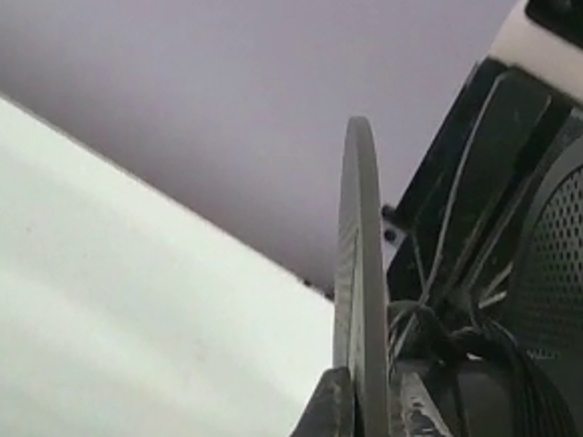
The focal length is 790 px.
What's the distance from my viewpoint to the point at x=451, y=307?
=> The point at x=451, y=307 sits about 0.282m away.
How much further away from here is the point at x=293, y=315 than the point at x=369, y=353?
=> The point at x=293, y=315 is farther by 0.695m.
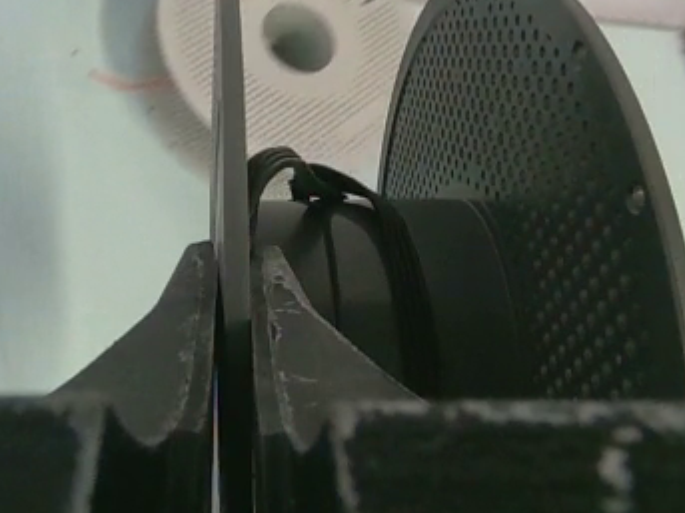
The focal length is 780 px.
What's the distance from my viewpoint to the point at x=74, y=166?
=> The point at x=74, y=166 sits about 0.493m away.
How much further away from here is the point at x=270, y=96 than the point at x=358, y=474?
=> The point at x=270, y=96 is farther by 0.466m.
